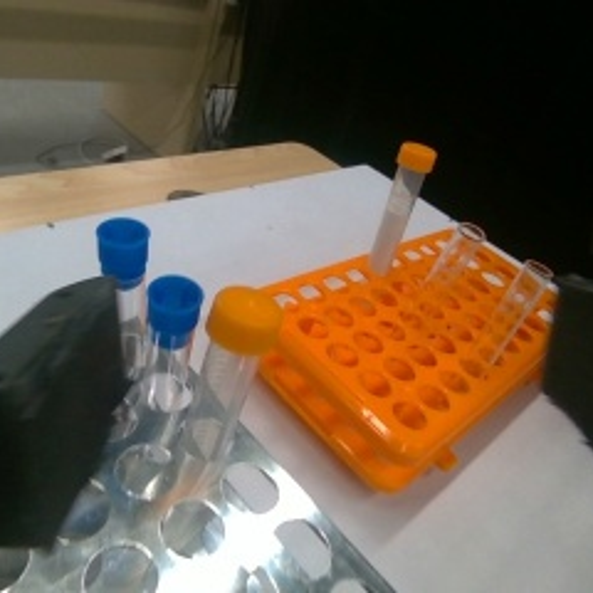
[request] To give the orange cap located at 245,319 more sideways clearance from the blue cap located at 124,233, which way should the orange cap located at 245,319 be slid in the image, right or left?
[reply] right
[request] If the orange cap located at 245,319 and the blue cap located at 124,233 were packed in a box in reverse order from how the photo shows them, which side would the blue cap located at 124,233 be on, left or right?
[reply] right
